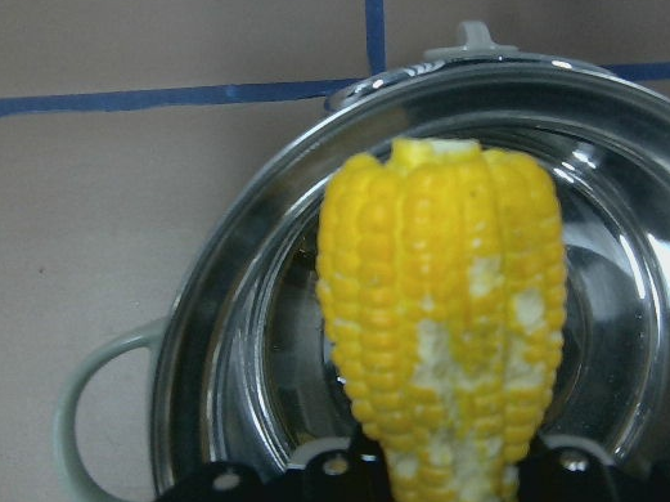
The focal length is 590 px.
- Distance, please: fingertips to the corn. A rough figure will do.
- 6 cm
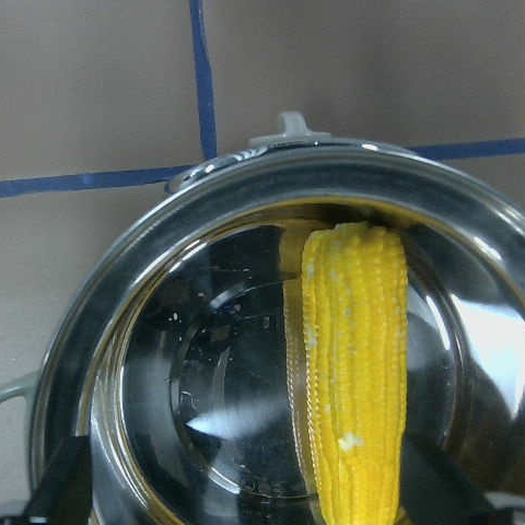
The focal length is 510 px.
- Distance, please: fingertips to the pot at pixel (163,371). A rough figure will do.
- 14 cm
